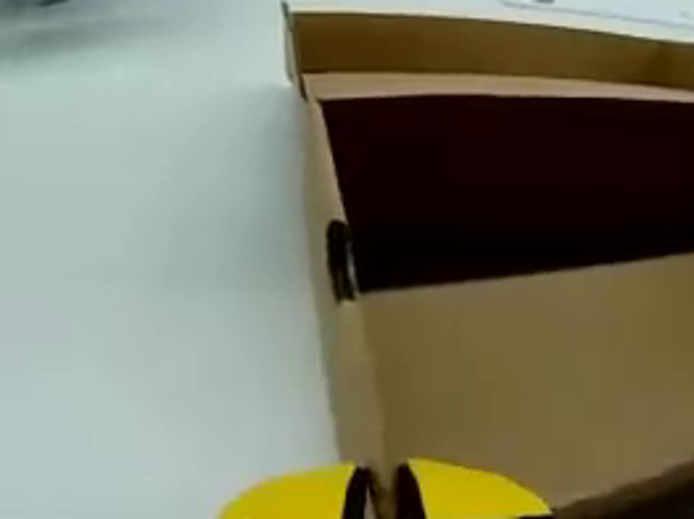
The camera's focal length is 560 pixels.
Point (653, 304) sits 25 centimeters from the camera.
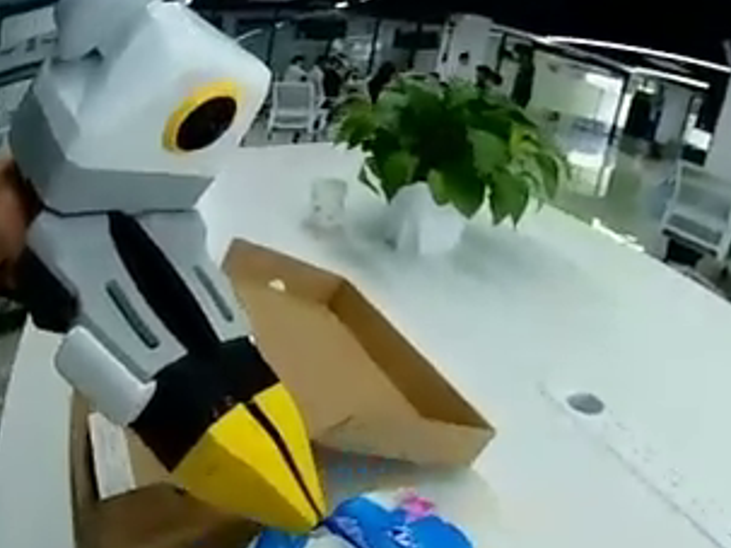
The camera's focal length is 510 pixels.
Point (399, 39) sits 642 centimeters from the camera.
